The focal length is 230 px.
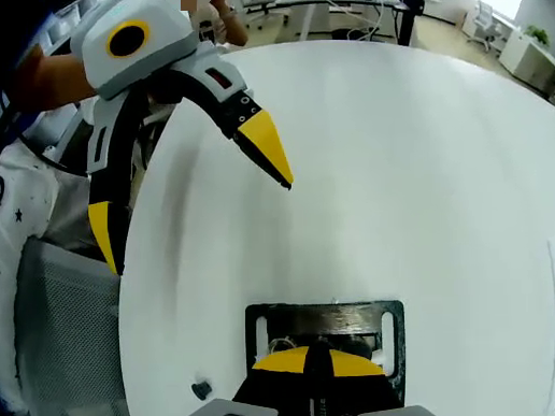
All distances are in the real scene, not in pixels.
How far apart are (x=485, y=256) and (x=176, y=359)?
33.8 centimetres

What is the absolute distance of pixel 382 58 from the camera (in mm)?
333

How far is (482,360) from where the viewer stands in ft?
0.371

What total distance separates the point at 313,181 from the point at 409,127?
0.151 metres

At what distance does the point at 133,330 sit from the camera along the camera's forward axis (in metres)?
0.200

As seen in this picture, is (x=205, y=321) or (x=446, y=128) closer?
(x=205, y=321)

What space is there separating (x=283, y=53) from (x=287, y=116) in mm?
216

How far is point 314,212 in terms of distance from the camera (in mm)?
217

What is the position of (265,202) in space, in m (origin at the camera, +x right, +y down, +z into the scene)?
(-0.013, -0.006, 0.233)

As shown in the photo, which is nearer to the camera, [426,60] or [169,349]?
[169,349]

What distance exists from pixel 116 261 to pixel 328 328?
15.9 centimetres

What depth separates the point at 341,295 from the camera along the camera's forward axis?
0.583 feet

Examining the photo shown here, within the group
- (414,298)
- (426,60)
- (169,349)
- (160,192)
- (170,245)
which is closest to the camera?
(414,298)

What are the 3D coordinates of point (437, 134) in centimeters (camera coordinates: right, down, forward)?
(20.0, -10.4, 23.4)

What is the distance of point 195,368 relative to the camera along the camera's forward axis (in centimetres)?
17.1

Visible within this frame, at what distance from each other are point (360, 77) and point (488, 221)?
27.9 cm

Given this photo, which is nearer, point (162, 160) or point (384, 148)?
point (384, 148)

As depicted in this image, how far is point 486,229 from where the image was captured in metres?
0.170

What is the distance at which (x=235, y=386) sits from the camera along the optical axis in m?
0.158

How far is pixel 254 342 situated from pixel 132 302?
161 mm

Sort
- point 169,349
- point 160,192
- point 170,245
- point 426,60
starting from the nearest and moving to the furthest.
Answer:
point 169,349
point 170,245
point 160,192
point 426,60

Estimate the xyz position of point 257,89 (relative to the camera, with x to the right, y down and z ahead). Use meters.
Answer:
(-0.037, -0.189, 0.330)

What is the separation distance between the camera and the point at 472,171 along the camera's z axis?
203mm
